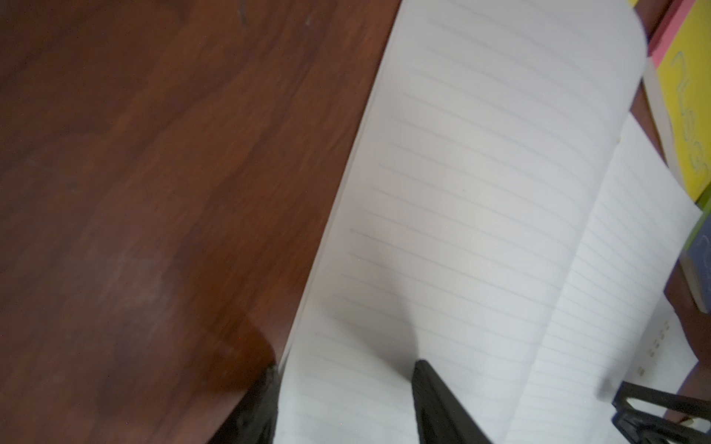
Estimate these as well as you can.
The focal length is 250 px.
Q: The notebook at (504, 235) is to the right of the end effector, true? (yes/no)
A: Yes
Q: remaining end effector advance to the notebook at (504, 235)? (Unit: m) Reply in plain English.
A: The approach depth from the fingertips to the notebook at (504, 235) is about 0.024 m.
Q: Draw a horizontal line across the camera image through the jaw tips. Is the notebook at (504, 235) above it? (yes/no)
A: Yes.
